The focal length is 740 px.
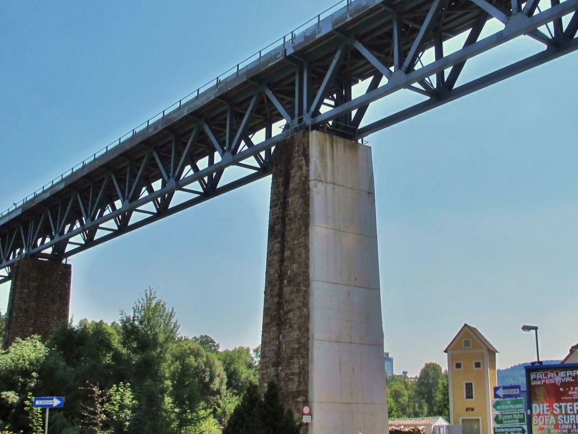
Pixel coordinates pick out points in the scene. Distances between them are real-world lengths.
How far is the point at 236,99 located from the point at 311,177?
7502 mm

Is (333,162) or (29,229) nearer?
(333,162)

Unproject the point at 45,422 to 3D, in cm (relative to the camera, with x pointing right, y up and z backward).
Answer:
(-815, -688, -2571)

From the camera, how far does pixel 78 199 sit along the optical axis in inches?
1844

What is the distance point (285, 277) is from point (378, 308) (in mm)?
3757

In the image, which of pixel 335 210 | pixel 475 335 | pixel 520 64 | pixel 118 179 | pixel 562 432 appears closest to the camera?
pixel 562 432

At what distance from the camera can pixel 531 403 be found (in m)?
17.7

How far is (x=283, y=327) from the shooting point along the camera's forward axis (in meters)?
27.1

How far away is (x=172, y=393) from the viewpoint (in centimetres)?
2961

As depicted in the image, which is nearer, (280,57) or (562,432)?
(562,432)

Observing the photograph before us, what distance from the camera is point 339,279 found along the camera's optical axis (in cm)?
2720

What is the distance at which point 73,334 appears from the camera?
35258 millimetres

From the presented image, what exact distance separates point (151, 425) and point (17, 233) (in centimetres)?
3351

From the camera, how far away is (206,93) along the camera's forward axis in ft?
110

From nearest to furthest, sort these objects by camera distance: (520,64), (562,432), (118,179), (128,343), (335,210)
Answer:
(562,432), (520,64), (335,210), (128,343), (118,179)

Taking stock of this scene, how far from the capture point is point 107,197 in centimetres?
4601

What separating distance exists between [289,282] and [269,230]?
2.70m

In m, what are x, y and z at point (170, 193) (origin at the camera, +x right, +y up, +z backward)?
(-6.11, 1.23, -38.80)

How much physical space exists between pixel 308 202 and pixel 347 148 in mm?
3247

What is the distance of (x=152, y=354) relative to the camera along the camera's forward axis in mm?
32480

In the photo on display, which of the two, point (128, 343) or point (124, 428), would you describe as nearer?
point (124, 428)

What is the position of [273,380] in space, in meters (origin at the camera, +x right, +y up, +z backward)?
(-0.55, -5.83, -26.90)

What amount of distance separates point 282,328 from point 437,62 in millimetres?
10888
